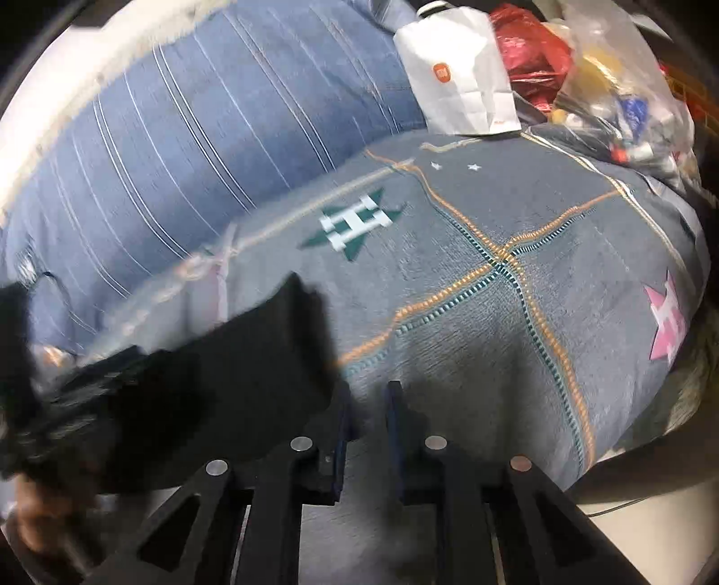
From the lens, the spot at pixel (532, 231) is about 18.6 centimetres away.
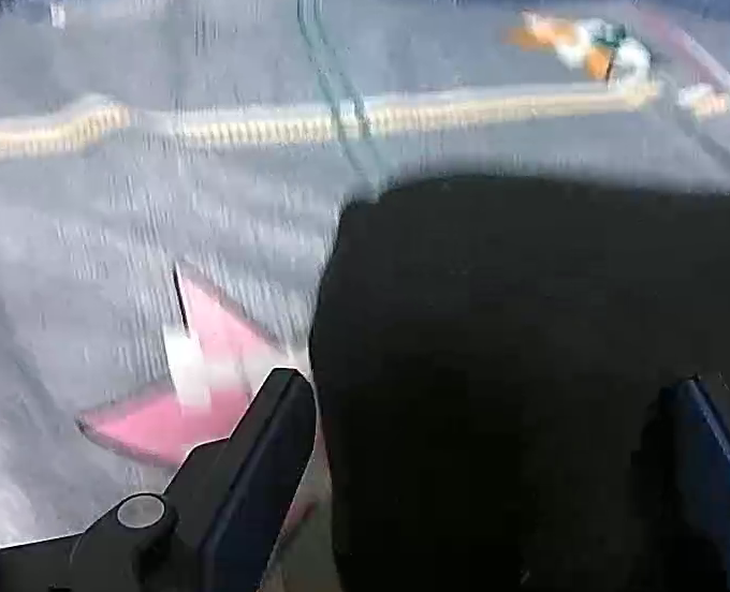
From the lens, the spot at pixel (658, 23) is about 39.3 centimetres away.
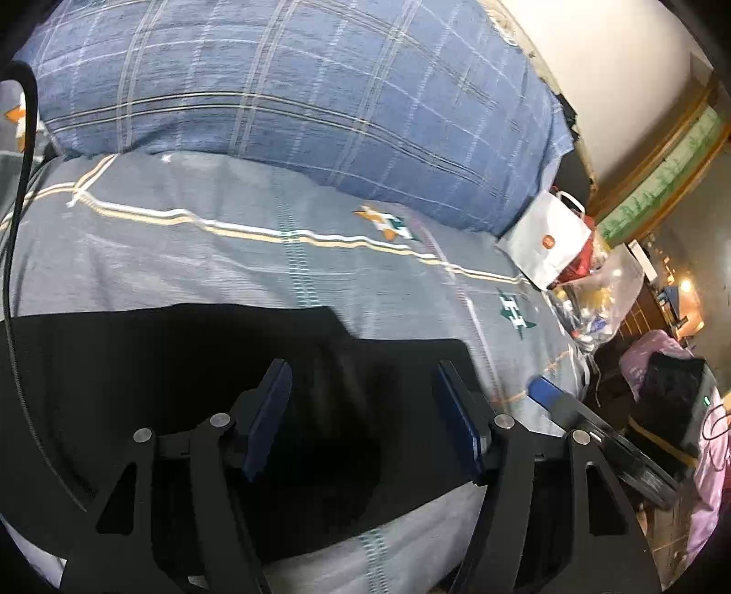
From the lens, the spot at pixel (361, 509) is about 12.9 centimetres away.
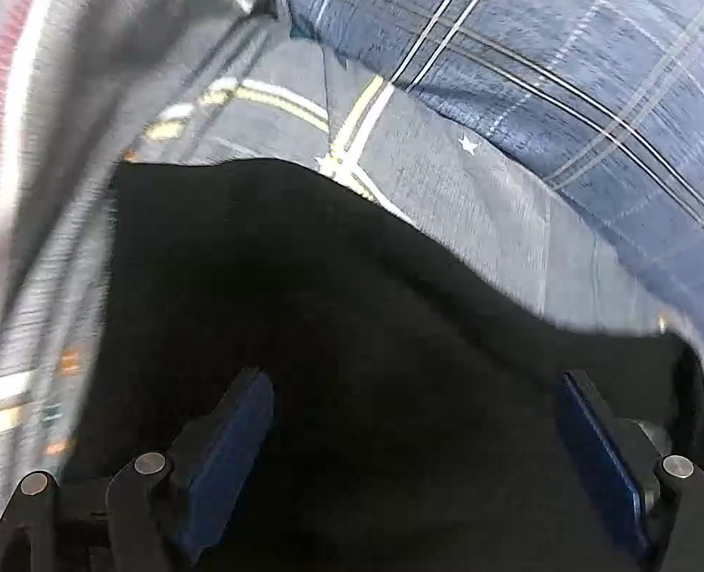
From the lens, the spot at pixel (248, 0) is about 23.9 centimetres away.
